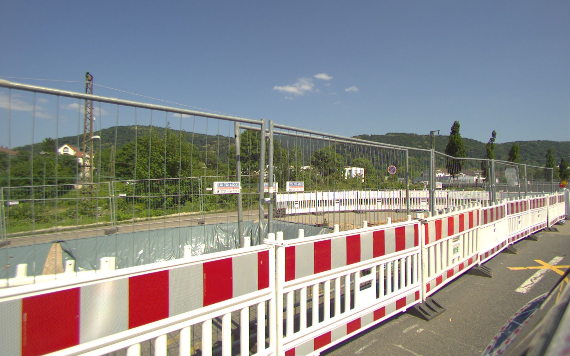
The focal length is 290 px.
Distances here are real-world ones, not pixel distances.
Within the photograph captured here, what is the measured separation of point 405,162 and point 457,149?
2201 cm

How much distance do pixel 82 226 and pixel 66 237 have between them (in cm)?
332

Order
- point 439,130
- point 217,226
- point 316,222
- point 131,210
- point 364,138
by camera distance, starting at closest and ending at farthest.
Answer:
point 364,138 < point 316,222 < point 217,226 < point 131,210 < point 439,130

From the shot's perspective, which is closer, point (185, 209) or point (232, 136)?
point (232, 136)

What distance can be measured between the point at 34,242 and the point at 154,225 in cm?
416

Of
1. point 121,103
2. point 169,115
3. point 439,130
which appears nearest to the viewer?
point 121,103

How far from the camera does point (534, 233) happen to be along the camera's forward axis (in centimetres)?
765

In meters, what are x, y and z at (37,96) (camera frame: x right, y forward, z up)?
(-1.33, 1.61, 0.41)

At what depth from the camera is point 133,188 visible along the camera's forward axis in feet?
57.5

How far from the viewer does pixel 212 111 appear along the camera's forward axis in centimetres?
222

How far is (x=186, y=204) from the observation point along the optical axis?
722 inches

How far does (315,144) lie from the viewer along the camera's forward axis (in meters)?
2.90

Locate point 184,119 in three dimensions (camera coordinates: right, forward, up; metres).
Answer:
(-0.69, 2.12, 0.38)

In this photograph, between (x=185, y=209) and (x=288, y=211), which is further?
(x=185, y=209)

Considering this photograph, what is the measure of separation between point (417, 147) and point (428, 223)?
6990 mm

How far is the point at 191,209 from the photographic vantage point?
57.2 feet

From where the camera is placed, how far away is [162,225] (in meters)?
12.9

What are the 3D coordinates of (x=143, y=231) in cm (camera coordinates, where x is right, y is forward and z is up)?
(-528, 1133, -212)

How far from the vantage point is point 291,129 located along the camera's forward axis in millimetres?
2853

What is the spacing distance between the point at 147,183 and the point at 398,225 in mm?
14243

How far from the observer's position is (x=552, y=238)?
7571 mm

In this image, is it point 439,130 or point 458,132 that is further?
point 439,130

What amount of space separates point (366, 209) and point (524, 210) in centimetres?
822
